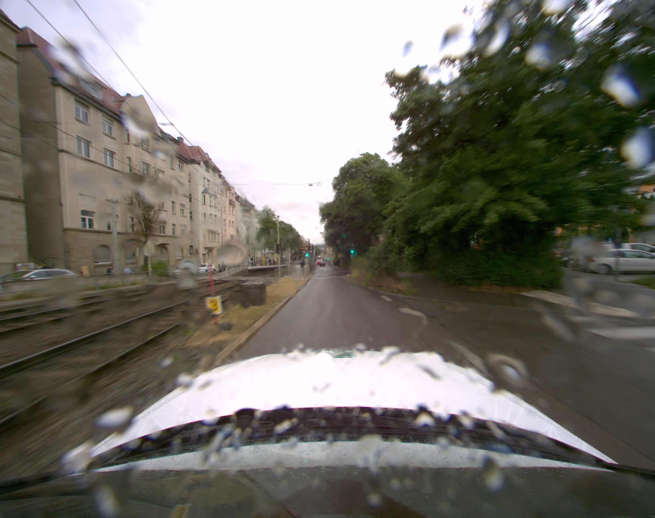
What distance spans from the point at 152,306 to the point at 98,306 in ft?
7.99

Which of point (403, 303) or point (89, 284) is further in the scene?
point (89, 284)

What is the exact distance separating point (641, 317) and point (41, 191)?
36.3 meters

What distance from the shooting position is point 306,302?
929 cm

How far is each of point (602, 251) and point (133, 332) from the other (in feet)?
77.3

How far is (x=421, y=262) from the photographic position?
703 inches

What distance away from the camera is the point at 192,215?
43.2 m

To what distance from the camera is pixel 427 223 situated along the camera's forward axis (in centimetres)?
863

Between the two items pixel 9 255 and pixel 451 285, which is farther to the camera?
pixel 9 255

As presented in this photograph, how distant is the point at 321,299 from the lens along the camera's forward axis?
394 inches

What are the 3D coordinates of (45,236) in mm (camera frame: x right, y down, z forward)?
(-25034, -1786, 21384)

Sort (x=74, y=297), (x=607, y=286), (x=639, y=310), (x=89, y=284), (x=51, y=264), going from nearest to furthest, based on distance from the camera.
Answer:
(x=639, y=310) → (x=607, y=286) → (x=74, y=297) → (x=89, y=284) → (x=51, y=264)

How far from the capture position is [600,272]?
15014 millimetres

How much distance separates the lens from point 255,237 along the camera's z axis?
3056 inches

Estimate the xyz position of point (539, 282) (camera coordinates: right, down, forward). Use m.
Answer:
(6.84, 0.82, 8.09)

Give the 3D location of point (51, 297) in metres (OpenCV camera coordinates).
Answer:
(-13.35, 1.89, 11.68)

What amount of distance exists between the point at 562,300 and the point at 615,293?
7.03 ft

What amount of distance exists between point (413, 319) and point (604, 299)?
18.2ft

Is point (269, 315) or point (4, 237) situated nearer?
point (269, 315)

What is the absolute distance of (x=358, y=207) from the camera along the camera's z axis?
27.6 metres

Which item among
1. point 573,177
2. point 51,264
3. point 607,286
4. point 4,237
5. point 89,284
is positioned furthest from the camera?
point 51,264

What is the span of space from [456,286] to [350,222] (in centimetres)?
1988

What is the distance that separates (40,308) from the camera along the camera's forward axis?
868cm
